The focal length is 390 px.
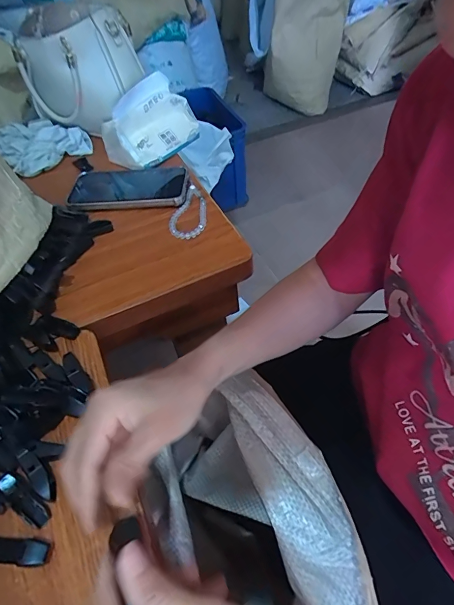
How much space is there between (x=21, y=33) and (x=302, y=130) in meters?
1.353

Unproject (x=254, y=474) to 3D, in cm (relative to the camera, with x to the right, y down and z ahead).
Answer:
(2.5, 16.0, 36.1)

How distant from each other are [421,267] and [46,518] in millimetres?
328

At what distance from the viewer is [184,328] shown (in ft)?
1.729

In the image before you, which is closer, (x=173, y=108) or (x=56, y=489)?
(x=56, y=489)

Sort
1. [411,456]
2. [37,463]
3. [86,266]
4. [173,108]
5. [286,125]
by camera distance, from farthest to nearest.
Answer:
[286,125], [173,108], [86,266], [411,456], [37,463]

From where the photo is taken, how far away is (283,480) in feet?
1.165

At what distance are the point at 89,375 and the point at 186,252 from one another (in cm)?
18.5

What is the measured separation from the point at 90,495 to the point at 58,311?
9.50 inches

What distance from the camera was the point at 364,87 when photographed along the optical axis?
5.946ft

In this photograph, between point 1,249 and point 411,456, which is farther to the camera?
point 1,249

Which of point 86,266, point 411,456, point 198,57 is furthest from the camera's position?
point 198,57

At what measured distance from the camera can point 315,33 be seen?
5.231ft

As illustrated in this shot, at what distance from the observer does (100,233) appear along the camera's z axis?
50.6cm

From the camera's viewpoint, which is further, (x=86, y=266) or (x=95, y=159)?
(x=95, y=159)

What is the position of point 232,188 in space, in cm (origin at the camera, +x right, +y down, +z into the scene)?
(1.8, -40.2, 136.4)

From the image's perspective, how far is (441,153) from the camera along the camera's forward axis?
8.91 inches

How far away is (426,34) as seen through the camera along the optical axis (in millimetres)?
1715

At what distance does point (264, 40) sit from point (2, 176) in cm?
185.1

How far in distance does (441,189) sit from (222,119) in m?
1.409

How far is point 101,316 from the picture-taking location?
42.3 centimetres

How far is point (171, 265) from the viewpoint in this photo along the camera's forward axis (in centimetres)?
46.0

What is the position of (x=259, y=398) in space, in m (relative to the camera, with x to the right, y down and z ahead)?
(0.031, 0.091, 0.368)
